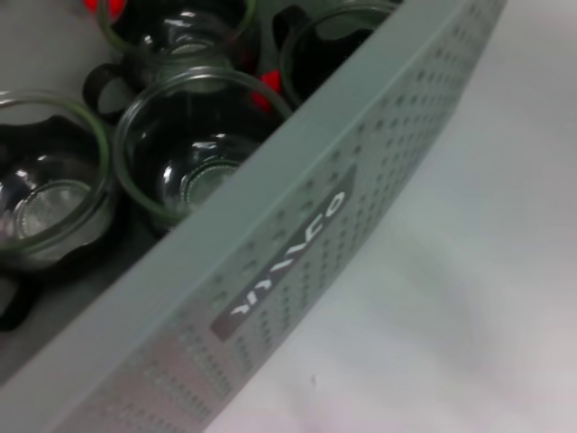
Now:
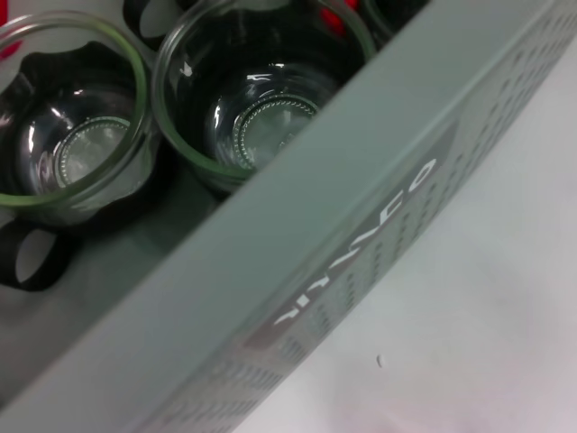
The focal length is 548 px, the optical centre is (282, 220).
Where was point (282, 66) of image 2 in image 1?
[221, 136]
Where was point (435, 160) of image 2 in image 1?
[343, 193]
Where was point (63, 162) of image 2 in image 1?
[24, 220]
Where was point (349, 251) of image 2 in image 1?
[284, 259]
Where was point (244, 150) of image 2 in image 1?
[189, 206]
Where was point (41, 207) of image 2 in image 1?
[14, 252]
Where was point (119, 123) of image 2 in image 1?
[76, 185]
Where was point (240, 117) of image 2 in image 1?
[186, 178]
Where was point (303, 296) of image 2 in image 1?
[252, 292]
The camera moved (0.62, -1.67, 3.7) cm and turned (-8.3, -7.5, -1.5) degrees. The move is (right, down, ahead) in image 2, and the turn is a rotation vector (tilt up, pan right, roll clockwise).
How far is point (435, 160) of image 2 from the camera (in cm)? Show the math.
Match in image 1: (343, 193)
Lens distortion: small
Without the rotation = (343, 193) rotated by (8.3, 7.5, 1.5) degrees = (421, 113)
Disparity in y = 113 - 160 = -47 px
Pixels from centre = 113 - 220 = -107 px
Depth = (focal length * move down - pixels from centre * move ahead) / disparity = (548 * (-1.67) - (-107) * 3.7) / (-47) = (-915.16 - (-395.9)) / (-47) = -519.26 / (-47) = 11.0 cm
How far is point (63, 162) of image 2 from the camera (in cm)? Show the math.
Match in image 1: (24, 220)
Lens distortion: small
Without the rotation = (24, 220) rotated by (8.3, 7.5, 1.5) degrees = (106, 136)
Disparity in x = 106 - 63 = 43 px
Pixels from centre = 106 - 282 = -176 px
Depth = (focal length * move right - pixels from centre * move ahead) / disparity = (548 * 0.62 - (-176) * 3.7) / 43 = (339.76 - (-651.2)) / 43 = 990.96 / 43 = 23.0 cm
